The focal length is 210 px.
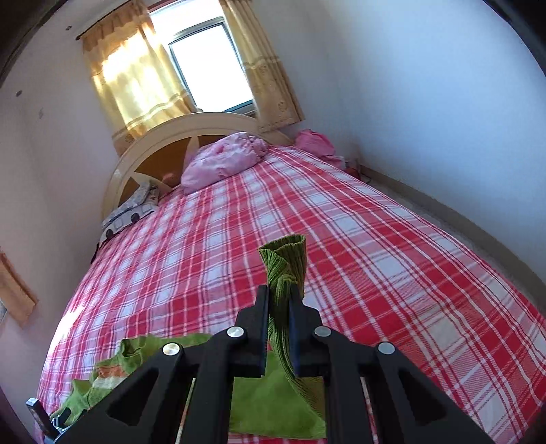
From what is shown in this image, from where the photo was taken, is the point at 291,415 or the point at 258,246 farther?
the point at 258,246

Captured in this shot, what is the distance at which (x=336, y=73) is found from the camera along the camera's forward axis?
135.6cm

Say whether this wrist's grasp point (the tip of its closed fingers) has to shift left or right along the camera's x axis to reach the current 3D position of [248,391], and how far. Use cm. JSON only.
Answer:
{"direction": "left", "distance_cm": 3.8}

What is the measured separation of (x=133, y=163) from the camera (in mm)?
1372

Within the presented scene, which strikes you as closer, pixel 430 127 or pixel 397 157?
pixel 430 127

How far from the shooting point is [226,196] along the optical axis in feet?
3.018

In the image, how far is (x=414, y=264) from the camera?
1.077 ft

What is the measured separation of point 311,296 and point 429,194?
1.298 metres

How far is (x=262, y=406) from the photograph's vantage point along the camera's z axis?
21.7cm

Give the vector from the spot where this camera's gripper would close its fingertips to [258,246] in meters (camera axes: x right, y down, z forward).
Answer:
(-0.040, -0.008, 0.400)

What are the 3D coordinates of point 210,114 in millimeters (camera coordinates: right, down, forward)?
(-477, -908, 1338)

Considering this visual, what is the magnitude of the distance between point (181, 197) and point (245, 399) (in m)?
1.227

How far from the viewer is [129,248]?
892 mm

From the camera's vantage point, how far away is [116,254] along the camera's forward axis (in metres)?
0.917

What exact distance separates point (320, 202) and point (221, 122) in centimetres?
120.9

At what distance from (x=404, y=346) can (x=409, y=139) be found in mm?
1352

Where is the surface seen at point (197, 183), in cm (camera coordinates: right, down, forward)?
(-46.5, -31.7, 119.3)

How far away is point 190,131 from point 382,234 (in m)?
1.514

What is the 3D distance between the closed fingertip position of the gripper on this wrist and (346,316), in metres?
0.226

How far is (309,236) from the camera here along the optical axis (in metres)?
0.491

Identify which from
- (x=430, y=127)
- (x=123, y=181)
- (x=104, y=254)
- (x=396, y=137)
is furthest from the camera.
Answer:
(x=123, y=181)

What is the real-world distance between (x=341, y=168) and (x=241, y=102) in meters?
0.990

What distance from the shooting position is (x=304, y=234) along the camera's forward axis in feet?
1.644

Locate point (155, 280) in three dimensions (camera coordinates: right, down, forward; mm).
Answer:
(-376, 142, 579)

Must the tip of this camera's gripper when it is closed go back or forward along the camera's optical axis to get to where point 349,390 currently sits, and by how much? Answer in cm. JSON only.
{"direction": "back", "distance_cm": 8.5}

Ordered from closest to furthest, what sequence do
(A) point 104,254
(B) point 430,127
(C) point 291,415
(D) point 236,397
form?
(C) point 291,415, (D) point 236,397, (B) point 430,127, (A) point 104,254
